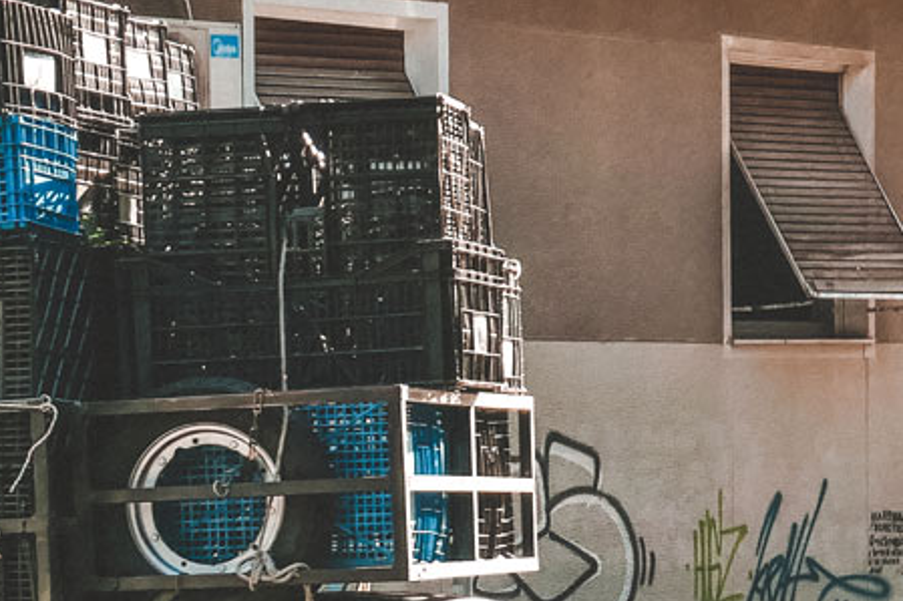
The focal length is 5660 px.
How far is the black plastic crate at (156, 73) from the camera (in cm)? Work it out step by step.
Opposite edges: (159, 20), (159, 112)
Real size: about 23.8 cm
Size in the image = 112 - 20 = 92 px
Distance = focal length * real size / size in the image = 5660 * 23.8 / 92 = 1464.2 cm
